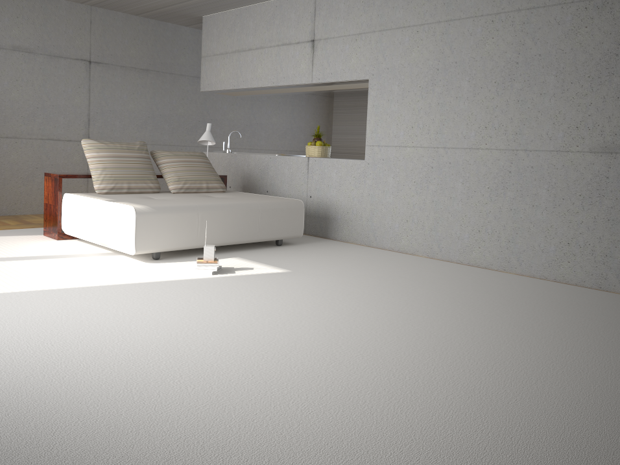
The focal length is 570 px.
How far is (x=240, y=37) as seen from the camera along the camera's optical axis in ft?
26.9

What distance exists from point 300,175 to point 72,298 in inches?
158

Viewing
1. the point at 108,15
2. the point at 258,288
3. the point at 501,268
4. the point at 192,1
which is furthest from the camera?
the point at 108,15

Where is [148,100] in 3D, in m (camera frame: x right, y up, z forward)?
(-2.68, 2.19, 9.35)

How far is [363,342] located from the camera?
3.34 metres

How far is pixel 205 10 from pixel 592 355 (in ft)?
23.7

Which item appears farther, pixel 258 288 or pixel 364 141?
pixel 364 141

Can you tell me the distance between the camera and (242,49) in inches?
323

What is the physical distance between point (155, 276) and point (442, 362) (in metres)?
2.61

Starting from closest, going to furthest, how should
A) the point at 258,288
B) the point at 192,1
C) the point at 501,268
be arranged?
the point at 258,288, the point at 501,268, the point at 192,1

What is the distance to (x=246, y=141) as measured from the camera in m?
10.9

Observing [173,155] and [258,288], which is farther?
[173,155]

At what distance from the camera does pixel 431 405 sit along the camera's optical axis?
255 cm

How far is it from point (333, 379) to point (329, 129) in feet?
33.3

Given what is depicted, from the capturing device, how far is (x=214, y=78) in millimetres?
8709

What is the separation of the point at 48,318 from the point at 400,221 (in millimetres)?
3950

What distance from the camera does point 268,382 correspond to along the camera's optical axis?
107 inches

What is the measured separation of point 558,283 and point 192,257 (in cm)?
342

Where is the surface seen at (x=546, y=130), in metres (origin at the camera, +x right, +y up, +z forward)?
(2.17, 0.94, 5.20)

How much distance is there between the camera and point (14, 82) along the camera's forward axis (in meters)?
7.89

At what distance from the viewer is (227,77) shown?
8.47 meters

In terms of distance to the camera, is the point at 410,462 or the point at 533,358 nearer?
the point at 410,462

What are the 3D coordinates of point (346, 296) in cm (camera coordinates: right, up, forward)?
(28, -48, 437)
